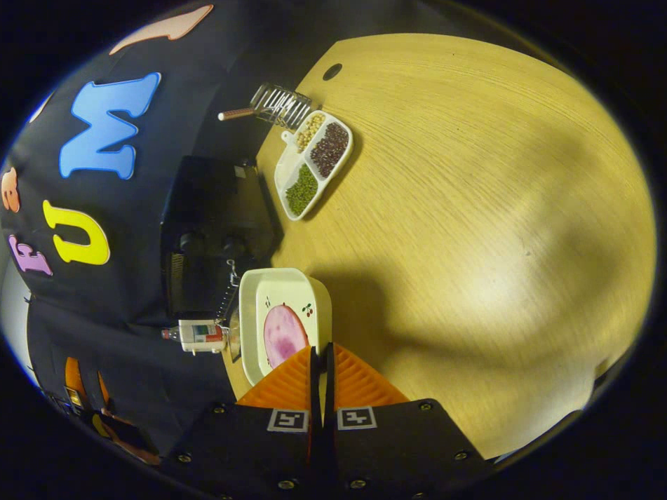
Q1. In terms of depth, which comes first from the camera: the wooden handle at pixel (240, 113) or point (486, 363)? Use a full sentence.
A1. The nearer to the camera, of the wooden handle at pixel (240, 113) and point (486, 363), is point (486, 363).

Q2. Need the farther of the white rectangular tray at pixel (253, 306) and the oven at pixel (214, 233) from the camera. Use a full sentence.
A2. Measured from the camera, the farther of the white rectangular tray at pixel (253, 306) and the oven at pixel (214, 233) is the oven.

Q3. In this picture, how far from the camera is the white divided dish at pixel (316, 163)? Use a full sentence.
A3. The white divided dish at pixel (316, 163) sits 27.1 cm from the camera.

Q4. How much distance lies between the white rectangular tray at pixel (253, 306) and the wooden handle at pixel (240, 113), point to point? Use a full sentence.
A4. The 3D distance between the white rectangular tray at pixel (253, 306) and the wooden handle at pixel (240, 113) comes to 30.6 cm.

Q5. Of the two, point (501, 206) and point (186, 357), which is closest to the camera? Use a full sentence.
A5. Measured from the camera, the closer of point (501, 206) and point (186, 357) is point (501, 206).

